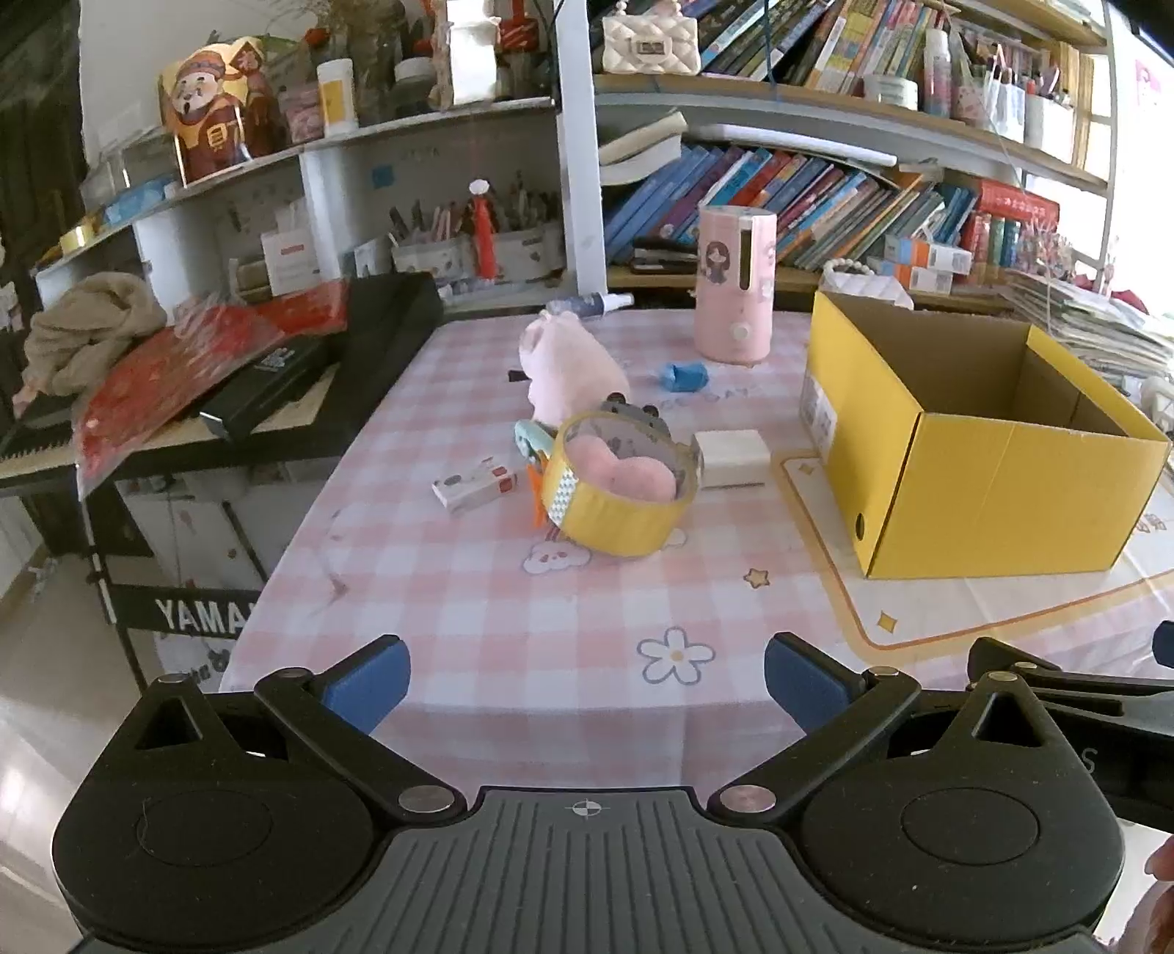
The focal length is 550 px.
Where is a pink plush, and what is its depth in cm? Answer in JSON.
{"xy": [637, 478], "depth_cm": 32.2}
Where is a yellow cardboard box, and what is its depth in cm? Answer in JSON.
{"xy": [972, 445], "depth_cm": 24.3}
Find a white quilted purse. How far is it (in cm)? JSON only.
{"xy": [654, 44], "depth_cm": 48.9}
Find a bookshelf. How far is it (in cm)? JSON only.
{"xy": [687, 91], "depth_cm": 54.2}
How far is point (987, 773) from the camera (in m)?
0.051
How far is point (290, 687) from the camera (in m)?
0.079
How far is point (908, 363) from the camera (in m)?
0.423
